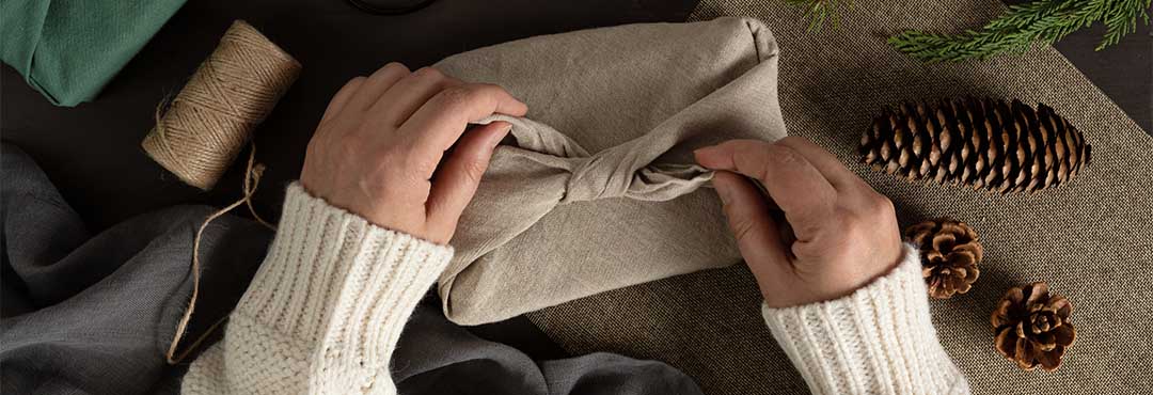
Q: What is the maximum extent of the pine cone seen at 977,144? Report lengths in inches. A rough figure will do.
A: Roughly 5 inches.
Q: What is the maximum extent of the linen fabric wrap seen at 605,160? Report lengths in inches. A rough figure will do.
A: Roughly 10 inches.
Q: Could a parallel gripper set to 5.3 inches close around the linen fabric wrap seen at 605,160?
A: No.
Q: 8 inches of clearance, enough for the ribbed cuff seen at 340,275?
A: Yes.
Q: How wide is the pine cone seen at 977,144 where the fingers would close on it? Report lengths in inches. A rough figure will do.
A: 2 inches wide.
